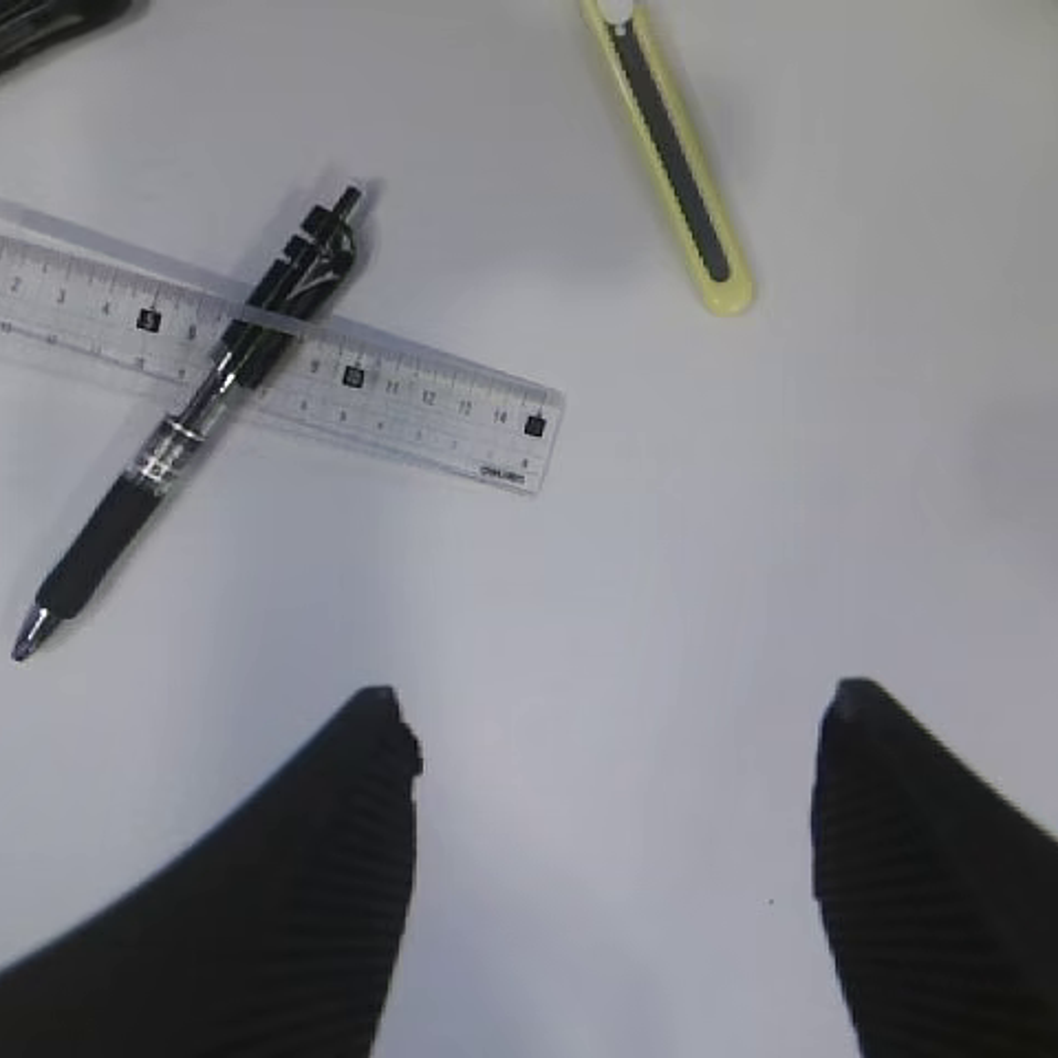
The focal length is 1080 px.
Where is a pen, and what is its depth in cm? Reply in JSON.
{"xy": [314, 265], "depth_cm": 27.7}
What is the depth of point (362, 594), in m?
0.295
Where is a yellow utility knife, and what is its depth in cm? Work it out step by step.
Pixel: (675, 164)
Opposite edges: (647, 162), (696, 142)
Size in pixels = sqrt((696 - 647)^2 + (162 - 142)^2) = 53 px
Real size: about 1.5 cm
Distance = focal length * real size / size in pixels = 1080 * 1.5 / 53 = 30.6 cm
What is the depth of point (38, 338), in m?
0.269
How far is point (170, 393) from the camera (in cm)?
27.9
